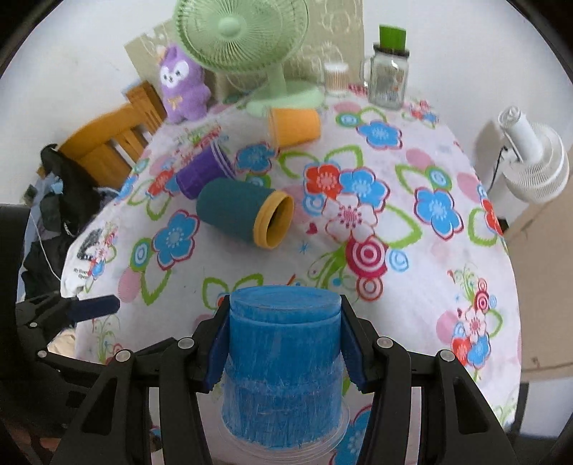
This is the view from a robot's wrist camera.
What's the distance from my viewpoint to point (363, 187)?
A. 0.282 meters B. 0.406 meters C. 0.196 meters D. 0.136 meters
A. 0.282 meters
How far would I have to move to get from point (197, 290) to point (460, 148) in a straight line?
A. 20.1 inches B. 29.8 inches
A. 20.1 inches
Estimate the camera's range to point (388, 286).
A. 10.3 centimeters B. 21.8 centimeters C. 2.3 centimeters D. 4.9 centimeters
B. 21.8 centimeters
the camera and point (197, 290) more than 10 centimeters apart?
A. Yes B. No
A. Yes
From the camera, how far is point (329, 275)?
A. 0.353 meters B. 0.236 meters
B. 0.236 meters
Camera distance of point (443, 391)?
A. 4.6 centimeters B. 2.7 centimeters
A. 4.6 centimeters
